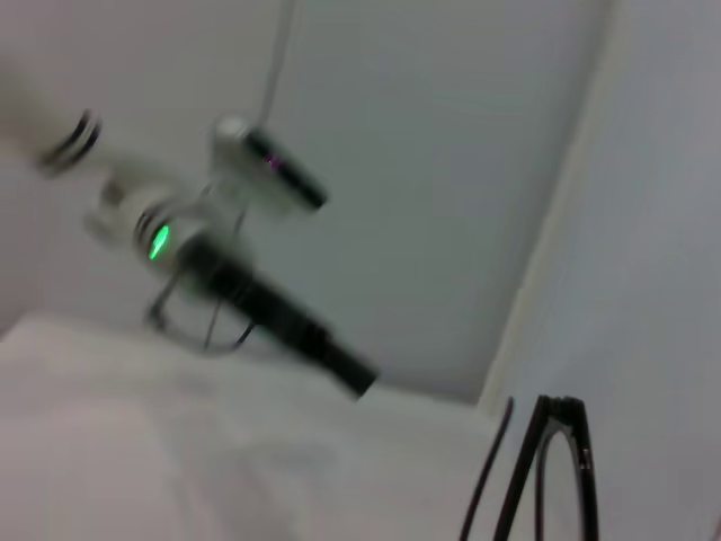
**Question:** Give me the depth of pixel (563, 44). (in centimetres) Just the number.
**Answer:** 79.2

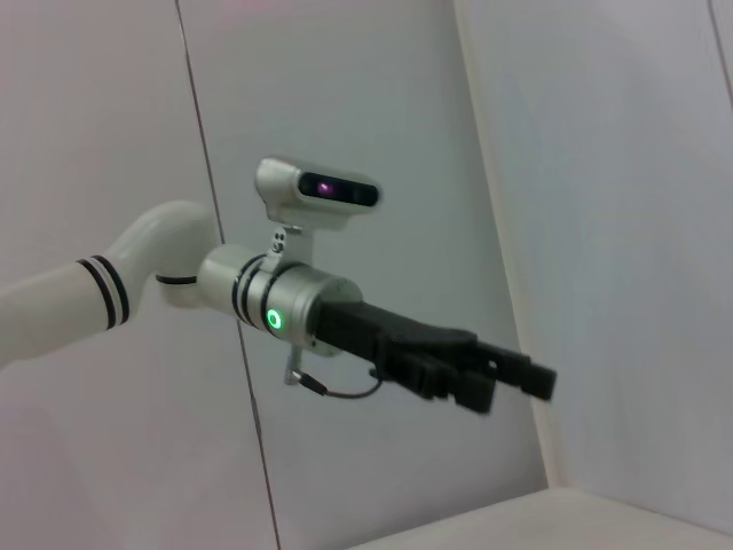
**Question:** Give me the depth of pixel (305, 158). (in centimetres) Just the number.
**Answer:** 83.6

